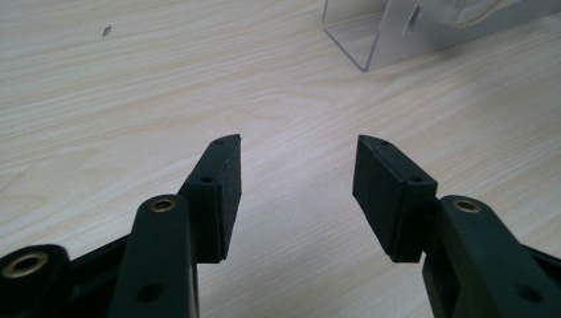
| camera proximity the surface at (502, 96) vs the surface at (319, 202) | the surface at (319, 202) |
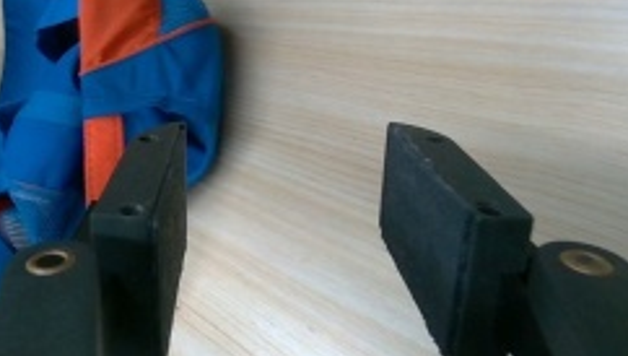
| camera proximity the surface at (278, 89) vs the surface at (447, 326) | the surface at (447, 326) |
